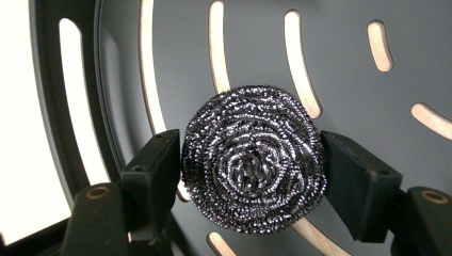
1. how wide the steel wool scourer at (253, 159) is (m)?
Close to 0.047 metres.
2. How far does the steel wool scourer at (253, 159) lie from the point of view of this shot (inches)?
It's 2.8 inches away.
